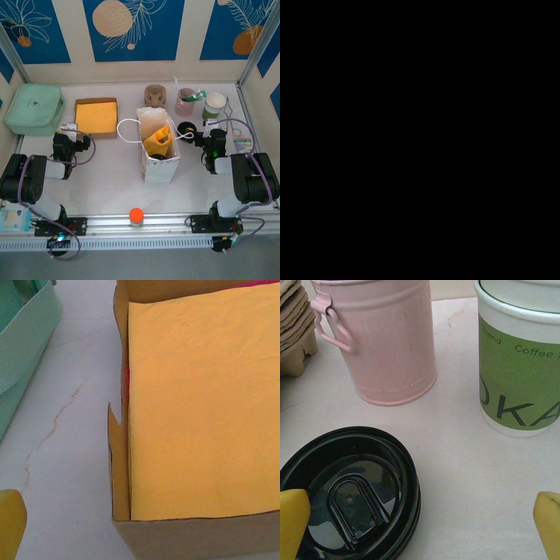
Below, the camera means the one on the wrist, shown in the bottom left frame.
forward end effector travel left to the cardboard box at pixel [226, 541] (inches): 0.5
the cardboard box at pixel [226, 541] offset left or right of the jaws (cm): right: 2.3
